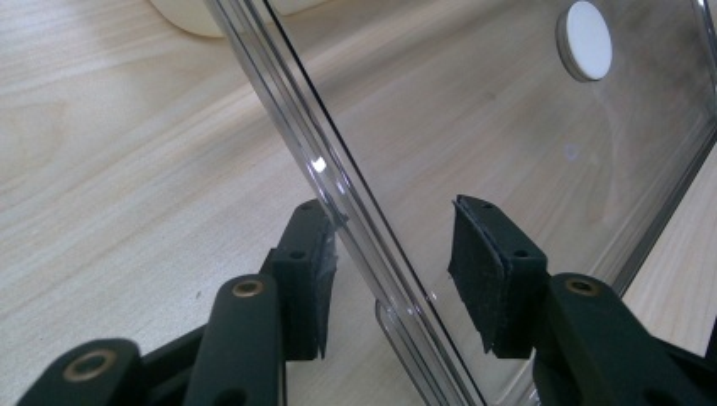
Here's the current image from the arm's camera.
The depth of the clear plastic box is 18 cm.
